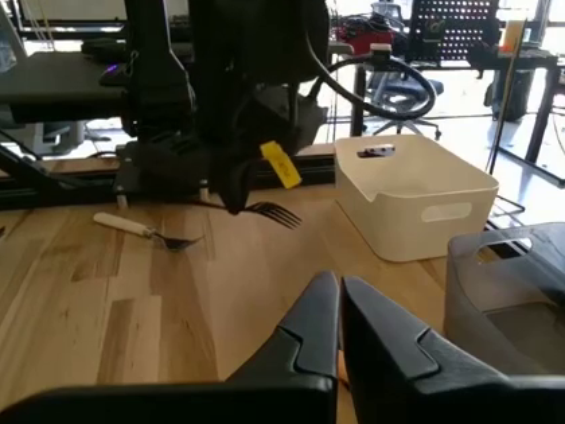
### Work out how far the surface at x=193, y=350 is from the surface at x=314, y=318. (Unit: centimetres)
about 30.1 cm

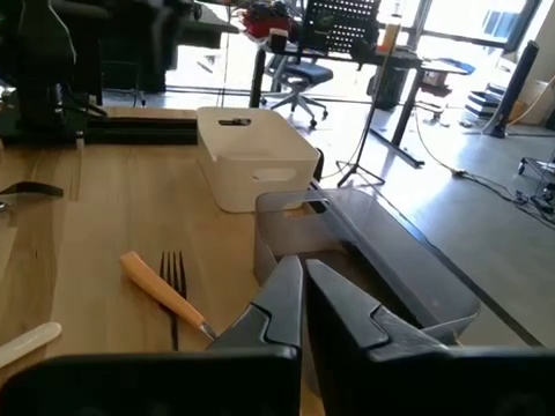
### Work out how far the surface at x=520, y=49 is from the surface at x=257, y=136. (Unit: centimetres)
about 509.6 cm

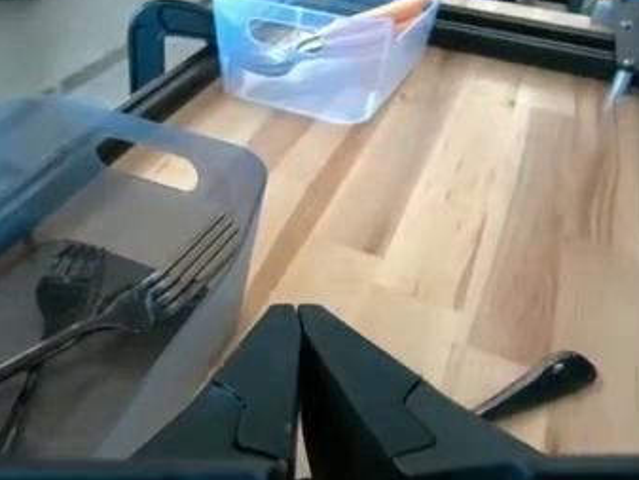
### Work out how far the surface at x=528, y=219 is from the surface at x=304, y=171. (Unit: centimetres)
about 14.1 cm

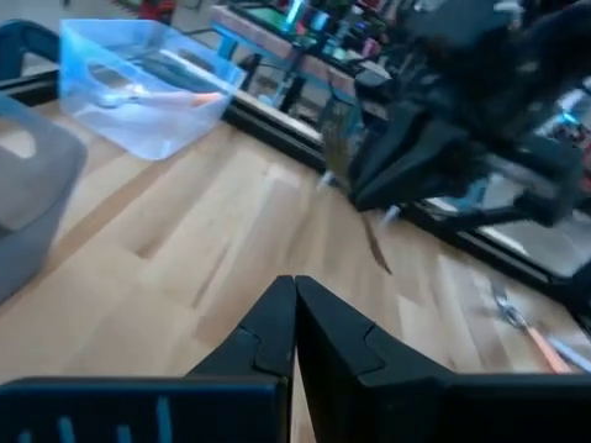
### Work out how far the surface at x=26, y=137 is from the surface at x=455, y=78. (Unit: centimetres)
about 34.0 cm

